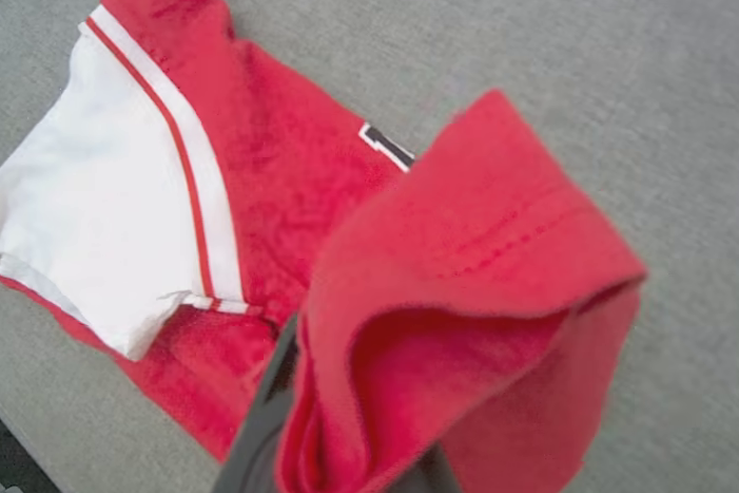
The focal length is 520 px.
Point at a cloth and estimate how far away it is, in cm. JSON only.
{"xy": [192, 167], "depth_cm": 22.4}
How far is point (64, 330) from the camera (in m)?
0.259
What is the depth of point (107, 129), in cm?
24.1
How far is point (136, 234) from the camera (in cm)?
22.8
